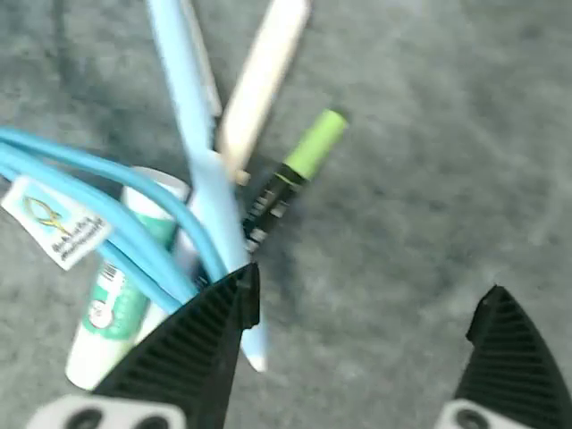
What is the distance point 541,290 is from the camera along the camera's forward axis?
0.166 meters

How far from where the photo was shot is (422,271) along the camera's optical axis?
16.3 cm

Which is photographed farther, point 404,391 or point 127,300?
point 404,391

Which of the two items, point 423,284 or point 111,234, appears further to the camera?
point 423,284

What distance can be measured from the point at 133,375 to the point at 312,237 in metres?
0.089

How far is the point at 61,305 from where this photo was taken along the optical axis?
160 millimetres

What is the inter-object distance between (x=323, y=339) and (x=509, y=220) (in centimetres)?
8.8

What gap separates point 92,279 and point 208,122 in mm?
79

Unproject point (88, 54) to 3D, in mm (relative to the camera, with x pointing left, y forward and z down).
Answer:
(73, 144, -57)

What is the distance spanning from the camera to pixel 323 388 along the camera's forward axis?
0.171 metres

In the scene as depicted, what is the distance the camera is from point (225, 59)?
14.6cm

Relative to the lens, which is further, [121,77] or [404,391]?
[404,391]

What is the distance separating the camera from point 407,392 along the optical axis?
0.565ft

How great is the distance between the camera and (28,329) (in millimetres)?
162

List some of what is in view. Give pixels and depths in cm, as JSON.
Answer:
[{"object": "green marker", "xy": [295, 174], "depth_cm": 14.8}, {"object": "cream pen", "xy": [261, 75], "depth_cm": 14.0}, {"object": "blue strap", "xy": [99, 219], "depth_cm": 13.4}, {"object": "light blue pen", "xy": [195, 144], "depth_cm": 13.6}, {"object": "glue stick", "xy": [112, 299], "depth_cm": 14.3}, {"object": "paper tag", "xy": [56, 232], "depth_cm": 13.3}]

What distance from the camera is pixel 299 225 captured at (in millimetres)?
158

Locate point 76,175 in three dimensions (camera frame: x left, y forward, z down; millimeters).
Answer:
(81, 151, -15)

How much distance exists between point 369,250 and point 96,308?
0.103 m
